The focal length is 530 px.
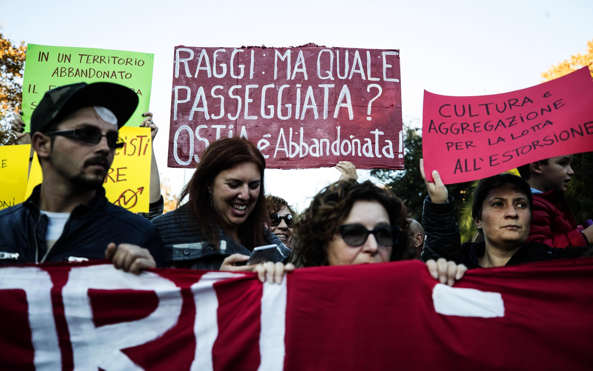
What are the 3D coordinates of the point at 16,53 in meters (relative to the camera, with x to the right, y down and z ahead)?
(-6.06, -2.85, 11.40)

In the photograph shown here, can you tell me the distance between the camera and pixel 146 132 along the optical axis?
3652mm

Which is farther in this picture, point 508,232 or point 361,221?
point 508,232

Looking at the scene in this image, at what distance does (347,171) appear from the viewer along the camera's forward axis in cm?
375

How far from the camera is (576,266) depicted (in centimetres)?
196

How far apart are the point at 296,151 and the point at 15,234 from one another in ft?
7.08

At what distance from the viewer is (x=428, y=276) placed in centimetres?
204

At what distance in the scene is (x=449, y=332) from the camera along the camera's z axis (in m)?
1.98

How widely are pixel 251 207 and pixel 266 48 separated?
1.87 metres

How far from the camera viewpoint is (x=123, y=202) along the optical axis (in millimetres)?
3469

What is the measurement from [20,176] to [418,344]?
2.87 metres

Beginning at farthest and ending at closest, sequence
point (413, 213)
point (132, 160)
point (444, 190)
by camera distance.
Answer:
point (413, 213)
point (132, 160)
point (444, 190)

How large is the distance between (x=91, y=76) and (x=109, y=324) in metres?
2.56

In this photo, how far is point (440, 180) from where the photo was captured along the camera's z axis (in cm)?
268

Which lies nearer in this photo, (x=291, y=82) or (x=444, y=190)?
(x=444, y=190)

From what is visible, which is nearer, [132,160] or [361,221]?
[361,221]

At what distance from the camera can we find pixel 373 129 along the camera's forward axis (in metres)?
4.04

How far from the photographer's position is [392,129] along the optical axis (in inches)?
159

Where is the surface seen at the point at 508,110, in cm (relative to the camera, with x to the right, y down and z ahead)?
(114, -40, 282)

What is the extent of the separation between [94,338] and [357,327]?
1050 millimetres

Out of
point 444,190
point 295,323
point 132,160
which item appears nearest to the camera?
point 295,323

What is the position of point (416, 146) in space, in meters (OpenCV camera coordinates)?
(4.47, -1.47, 19.66)

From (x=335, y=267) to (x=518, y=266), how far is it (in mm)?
695
